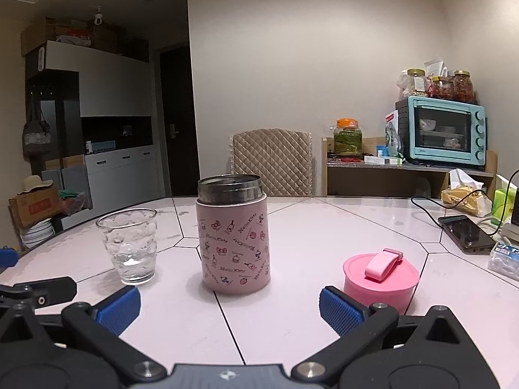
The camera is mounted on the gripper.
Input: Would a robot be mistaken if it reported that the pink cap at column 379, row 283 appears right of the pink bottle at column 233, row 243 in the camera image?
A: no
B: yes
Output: A
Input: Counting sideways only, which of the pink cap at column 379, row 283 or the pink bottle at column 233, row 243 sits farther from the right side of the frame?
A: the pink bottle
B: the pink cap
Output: A
